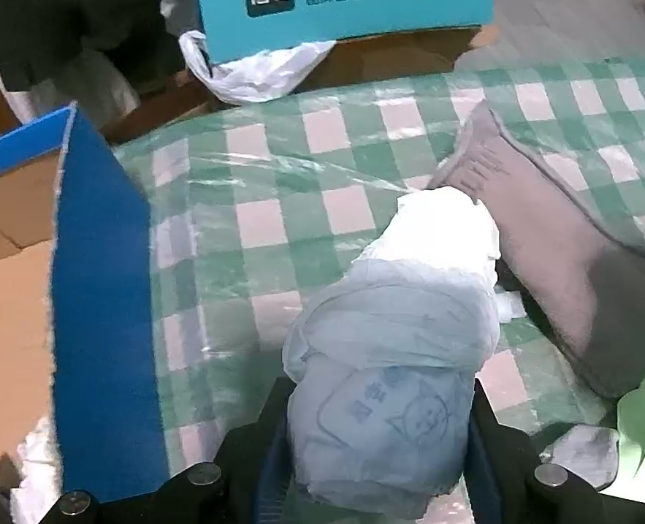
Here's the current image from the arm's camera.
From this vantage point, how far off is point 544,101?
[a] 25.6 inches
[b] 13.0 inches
[b]
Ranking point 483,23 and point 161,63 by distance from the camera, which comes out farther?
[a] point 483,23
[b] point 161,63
[b]
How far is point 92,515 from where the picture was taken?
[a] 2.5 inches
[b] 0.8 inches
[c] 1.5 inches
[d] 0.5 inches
[a]
